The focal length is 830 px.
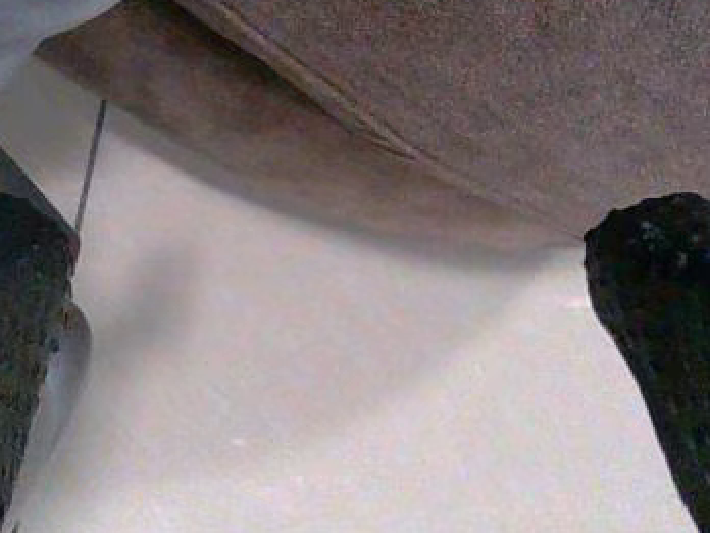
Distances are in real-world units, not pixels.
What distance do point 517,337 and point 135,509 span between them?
0.259m

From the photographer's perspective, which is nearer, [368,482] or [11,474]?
[11,474]

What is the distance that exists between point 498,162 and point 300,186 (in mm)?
133

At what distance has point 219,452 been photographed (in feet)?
1.439

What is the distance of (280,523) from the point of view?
17.92 inches

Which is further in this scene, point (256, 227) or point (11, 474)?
point (256, 227)

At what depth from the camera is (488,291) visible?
0.533m

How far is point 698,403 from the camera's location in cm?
8.7

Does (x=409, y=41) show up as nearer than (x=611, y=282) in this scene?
No

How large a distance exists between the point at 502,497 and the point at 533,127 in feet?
1.173

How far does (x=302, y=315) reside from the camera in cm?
46.4

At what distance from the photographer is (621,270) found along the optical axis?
0.101 m

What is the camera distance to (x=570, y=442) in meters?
0.565

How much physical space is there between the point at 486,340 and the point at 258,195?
6.97 inches

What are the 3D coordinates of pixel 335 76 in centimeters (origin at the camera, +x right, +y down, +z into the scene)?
(-0.5, -5.4, 23.0)

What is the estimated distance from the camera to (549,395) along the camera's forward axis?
1.829 ft

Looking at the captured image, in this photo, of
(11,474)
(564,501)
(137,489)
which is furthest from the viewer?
(564,501)

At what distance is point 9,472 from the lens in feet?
0.275

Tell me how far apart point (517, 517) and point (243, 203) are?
10.33 inches

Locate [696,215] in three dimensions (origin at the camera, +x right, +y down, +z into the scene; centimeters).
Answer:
(3.7, -0.6, 9.5)

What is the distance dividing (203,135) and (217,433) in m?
0.166

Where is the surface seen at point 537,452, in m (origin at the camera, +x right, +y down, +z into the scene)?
(0.114, 0.115, 0.550)

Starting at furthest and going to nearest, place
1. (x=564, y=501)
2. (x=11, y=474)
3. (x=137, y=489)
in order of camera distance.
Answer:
(x=564, y=501) → (x=137, y=489) → (x=11, y=474)
